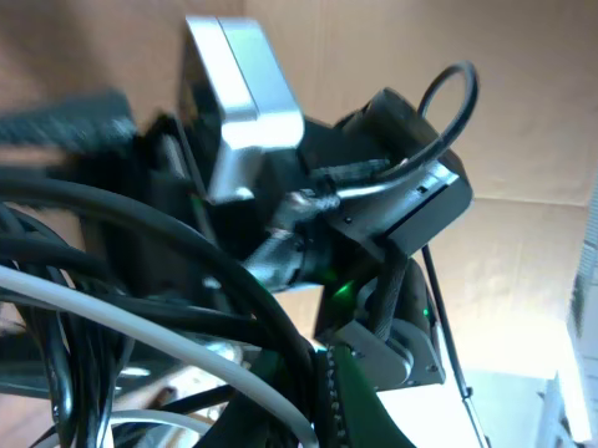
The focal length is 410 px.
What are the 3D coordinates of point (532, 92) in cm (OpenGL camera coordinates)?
(47.7, 26.9, -81.0)

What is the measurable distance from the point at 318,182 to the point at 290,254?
94 millimetres

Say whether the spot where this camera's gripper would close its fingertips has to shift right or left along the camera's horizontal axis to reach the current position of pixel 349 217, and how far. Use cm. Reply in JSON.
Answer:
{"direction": "right", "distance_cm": 2.4}

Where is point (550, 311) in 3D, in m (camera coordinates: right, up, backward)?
(0.563, -0.197, -0.888)

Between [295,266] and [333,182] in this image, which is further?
[295,266]

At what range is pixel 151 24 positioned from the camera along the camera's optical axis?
550 mm

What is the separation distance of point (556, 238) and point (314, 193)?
92.4 cm

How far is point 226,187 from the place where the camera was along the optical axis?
0.400ft

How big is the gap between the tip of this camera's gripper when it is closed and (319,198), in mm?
48

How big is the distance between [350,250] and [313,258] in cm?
2.9

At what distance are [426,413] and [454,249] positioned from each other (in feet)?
2.226

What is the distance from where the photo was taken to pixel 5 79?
0.343m

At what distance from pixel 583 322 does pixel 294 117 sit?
3700 mm

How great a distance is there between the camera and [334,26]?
86.6 centimetres

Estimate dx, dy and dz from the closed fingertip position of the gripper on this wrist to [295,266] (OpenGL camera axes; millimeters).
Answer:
(-3, 11, -121)

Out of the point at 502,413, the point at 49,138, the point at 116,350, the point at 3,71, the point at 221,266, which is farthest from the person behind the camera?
the point at 502,413

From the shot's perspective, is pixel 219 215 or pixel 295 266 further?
pixel 295 266

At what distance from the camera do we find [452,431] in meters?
0.300

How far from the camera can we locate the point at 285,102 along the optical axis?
112mm

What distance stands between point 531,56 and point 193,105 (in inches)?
35.05

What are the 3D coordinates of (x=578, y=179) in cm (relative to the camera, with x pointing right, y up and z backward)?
(58.5, 9.2, -82.6)

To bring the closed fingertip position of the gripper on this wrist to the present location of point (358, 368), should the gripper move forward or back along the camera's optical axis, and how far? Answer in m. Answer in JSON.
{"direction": "back", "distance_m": 0.017}

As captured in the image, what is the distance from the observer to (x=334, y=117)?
0.899m

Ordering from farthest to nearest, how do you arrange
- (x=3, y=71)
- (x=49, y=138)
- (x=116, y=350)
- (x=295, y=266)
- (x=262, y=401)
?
(x=3, y=71) → (x=295, y=266) → (x=49, y=138) → (x=116, y=350) → (x=262, y=401)

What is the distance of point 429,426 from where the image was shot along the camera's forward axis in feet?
0.958

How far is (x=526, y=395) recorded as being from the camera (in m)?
3.573

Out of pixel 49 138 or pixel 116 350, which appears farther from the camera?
pixel 49 138
